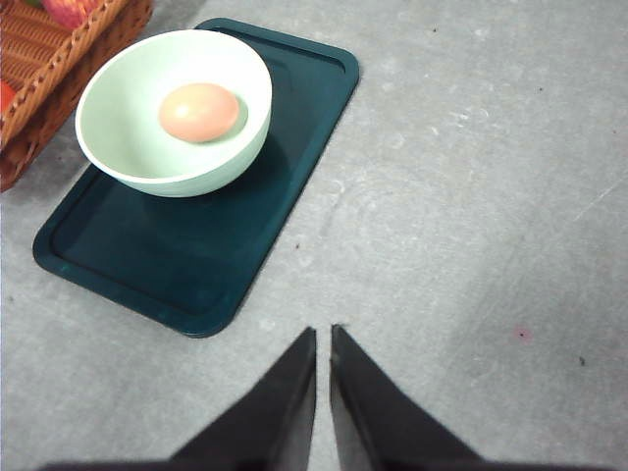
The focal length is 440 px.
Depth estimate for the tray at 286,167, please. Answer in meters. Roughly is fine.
0.34 meters.

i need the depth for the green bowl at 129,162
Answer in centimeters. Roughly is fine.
32 centimeters.

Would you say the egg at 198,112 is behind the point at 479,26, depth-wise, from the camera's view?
No.

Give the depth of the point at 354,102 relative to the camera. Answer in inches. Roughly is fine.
15 inches.

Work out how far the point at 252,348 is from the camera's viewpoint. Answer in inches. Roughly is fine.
11 inches.

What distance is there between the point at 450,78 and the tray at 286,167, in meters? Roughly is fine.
0.16 meters.

